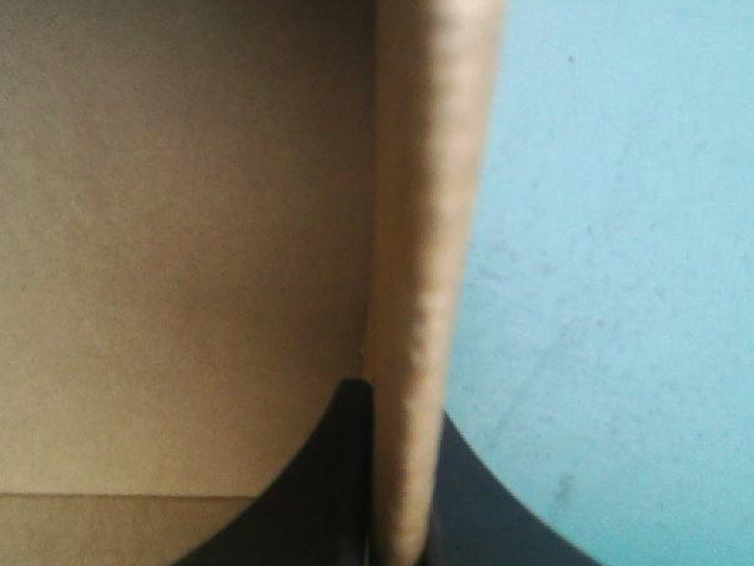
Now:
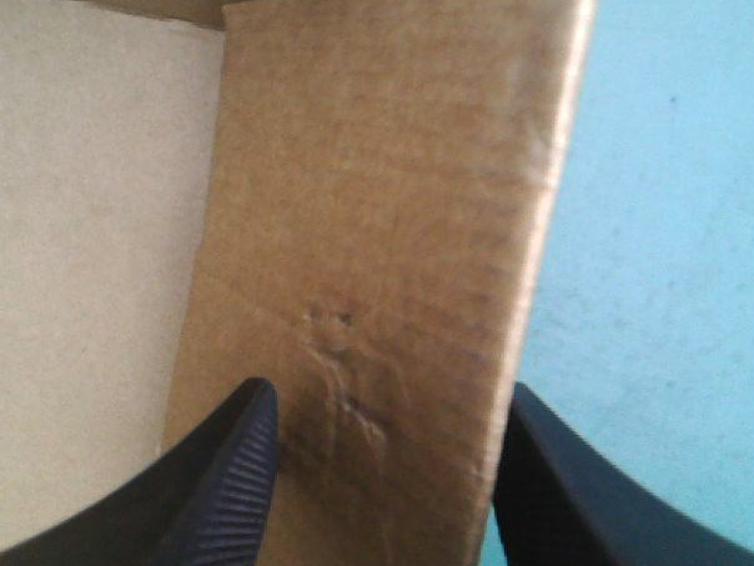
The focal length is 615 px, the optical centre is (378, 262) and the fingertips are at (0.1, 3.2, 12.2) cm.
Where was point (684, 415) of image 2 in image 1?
[617, 351]
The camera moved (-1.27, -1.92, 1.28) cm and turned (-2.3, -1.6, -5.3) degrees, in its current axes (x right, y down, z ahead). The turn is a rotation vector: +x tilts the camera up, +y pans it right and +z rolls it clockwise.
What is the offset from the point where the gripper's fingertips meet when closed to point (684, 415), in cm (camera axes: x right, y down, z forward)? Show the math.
Match in image 1: (617, 351)
Lens distortion: small
With the camera's turn undone = (617, 351) rotated by (2.3, 1.6, 5.3) degrees = (627, 349)
Parallax in y = 349 - 415 = -66 px
Pixels from centre = 349 - 262 = 87 px
Depth = (focal length * move down - pixels from centre * move ahead) / parallax = (615 * (-1.92) - 87 * 1.28) / (-66) = (-1180.8 - 111.36) / (-66) = -1292.16 / (-66) = 19.6 cm
Right of the camera = (x - centre x) * depth / focal length = (684 - 378) * 19.6 / 615 = 9.8 cm
Down from the camera = (y - centre y) * depth / focal length = (415 - 262) * 19.6 / 615 = 4.9 cm
Offset = (right, down, depth) - fingertips = (9.8, 4.9, 19.6) - (0.1, 3.2, 12.2) = (9.7, 1.7, 7.4) cm
Would closing now pinch that exact spot? no
